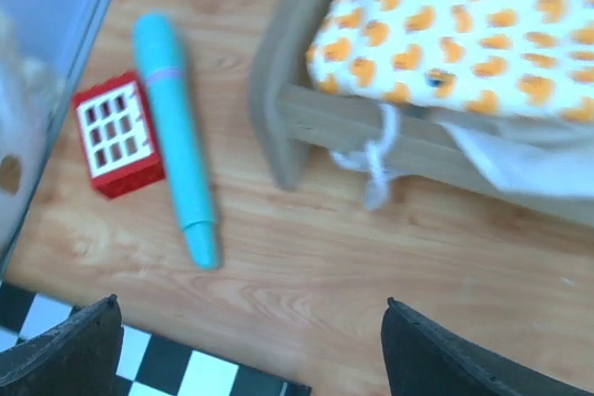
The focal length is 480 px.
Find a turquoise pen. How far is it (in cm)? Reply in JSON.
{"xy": [157, 44], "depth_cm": 41.7}
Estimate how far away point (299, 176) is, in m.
0.407
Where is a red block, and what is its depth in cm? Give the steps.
Pixel: (111, 108)
Endpoints: (104, 83), (131, 190)
Apparent span = √((131 - 104)² + (190 - 83)²) = 110 px
True span ≈ 10.1 cm
Depth = focal length × true span / apparent span = 480 × 10.1 / 110 = 44.1 cm
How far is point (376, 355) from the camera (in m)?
0.361
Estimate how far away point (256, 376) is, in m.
0.336
